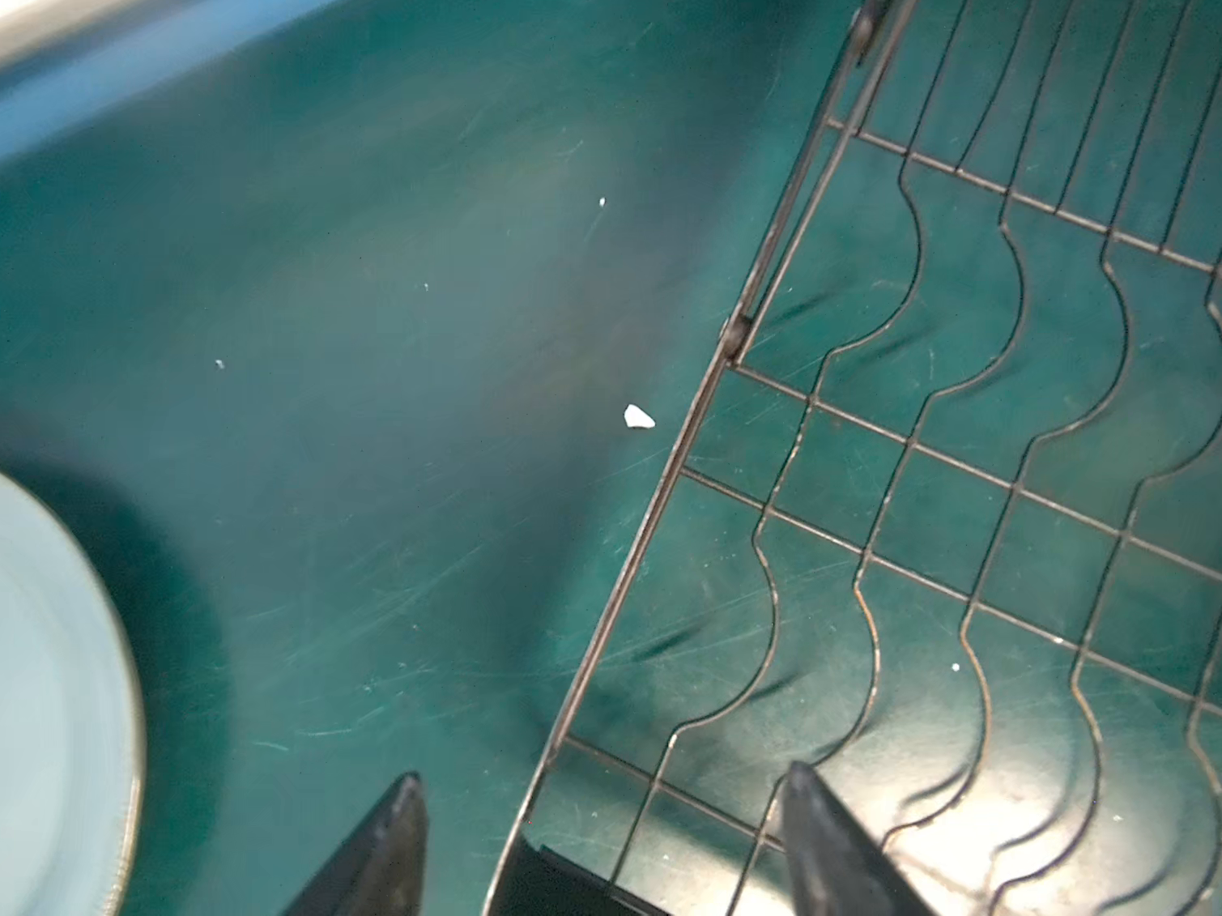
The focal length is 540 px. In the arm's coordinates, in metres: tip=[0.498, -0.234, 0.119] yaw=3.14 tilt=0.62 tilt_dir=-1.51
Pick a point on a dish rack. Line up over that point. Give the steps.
Dish rack: at (1006, 569)
Going straight down, the gripper lands at: (605, 678)
Gap right in the picture ≈ 0.141 m
Gap up in the picture ≈ 0.035 m
Picture right, in the arm's axes = (cos(yaw), sin(yaw)) = (cos(3.14), sin(3.14)) = (-1.000, 0.002)
Picture up, in the arm's axes = (-sin(yaw), cos(yaw)) = (-0.002, -1.000)
Move = gap right × picture right + gap up × picture up = 0.141 × (-1.000, 0.002) + 0.035 × (-0.002, -1.000) = (-0.141, -0.035) m
Goal = tip + move = (0.498, -0.234) + (-0.141, -0.035) = (0.357, -0.269) m
Length of the move = √((-0.141)² + (-0.035)²) = 0.145 m
Lined up before moving (within 0.02 m)? 0.145 ≥ 0.02, so no
